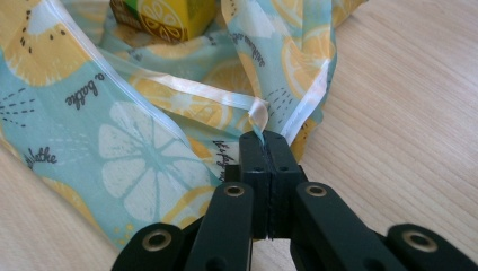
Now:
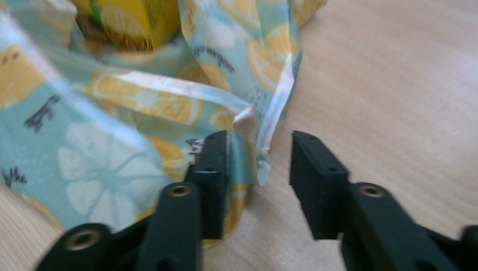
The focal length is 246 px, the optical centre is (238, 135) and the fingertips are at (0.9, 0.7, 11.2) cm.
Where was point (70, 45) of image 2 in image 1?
[102, 37]
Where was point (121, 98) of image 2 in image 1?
[156, 99]
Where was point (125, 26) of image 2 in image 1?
[162, 14]
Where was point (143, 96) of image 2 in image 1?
[178, 98]
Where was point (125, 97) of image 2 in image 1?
[161, 98]
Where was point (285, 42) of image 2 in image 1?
[323, 46]
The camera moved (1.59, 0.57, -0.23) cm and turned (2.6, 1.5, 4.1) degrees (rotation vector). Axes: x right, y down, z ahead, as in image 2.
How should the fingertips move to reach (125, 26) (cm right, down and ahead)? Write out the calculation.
Match in image 1: (162, 14)
Lens distortion: small
Without the rotation = (162, 14) rotated by (-2.6, -1.5, -4.1) degrees = (149, 32)
Shift in x = 149 − 125 = 24 px
Pixels from centre = 149 − 238 = -89 px
Depth = (focal length × move right − pixels from centre × move ahead) / shift = (246 × 1.59 − (-89) × (-0.23)) / 24 = (391.14 − 20.47) / 24 = 370.67 / 24 = 15.4 cm
Right of the camera = (x − centre x) × depth / focal length = (125 − 238) × 15.4 / 246 = -7.1 cm
Down from the camera = (y − centre y) × depth / focal length = (26 − 135) × 15.4 / 246 = -6.8 cm
Offset = (right, down, depth) − fingertips = (-7.1, -6.8, 15.4) − (0.9, 0.7, 11.2) = (-8.0, -7.5, 4.2) cm
Between the fingers? no
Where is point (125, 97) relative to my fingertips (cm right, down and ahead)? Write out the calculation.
Match in image 1: (161, 98)
Lens distortion: small
Without the rotation = (161, 98) rotated by (-2.6, -1.5, -4.1) degrees = (152, 115)
Shift in x = 152 − 125 = 27 px
Pixels from centre = 152 − 238 = -86 px
Depth = (focal length × move right − pixels from centre × move ahead) / shift = (246 × 1.59 − (-86) × (-0.23)) / 27 = (391.14 − 19.78) / 27 = 371.36 / 27 = 13.8 cm
Right of the camera = (x − centre x) × depth / focal length = (125 − 238) × 13.8 / 246 = -6.3 cm
Down from the camera = (y − centre y) × depth / focal length = (97 − 135) × 13.8 / 246 = -2.1 cm
Offset = (right, down, depth) − fingertips = (-6.3, -2.1, 13.8) − (0.9, 0.7, 11.2) = (-7.2, -2.8, 2.6) cm
Between the fingers? no
